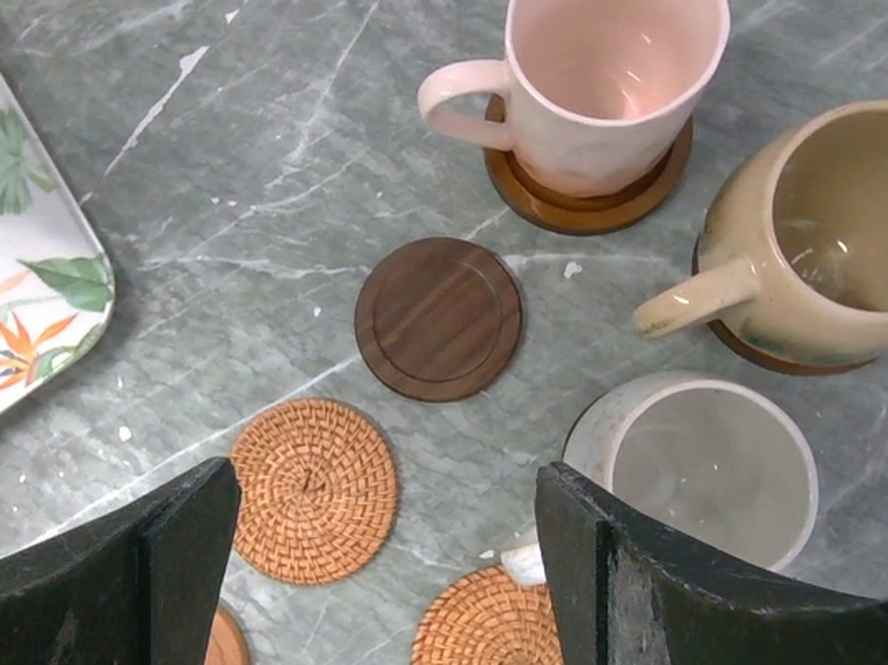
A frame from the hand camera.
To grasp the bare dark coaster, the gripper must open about 9.1cm.
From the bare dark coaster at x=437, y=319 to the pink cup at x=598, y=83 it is 14.7cm.
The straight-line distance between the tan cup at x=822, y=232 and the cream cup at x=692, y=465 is 12.8cm.
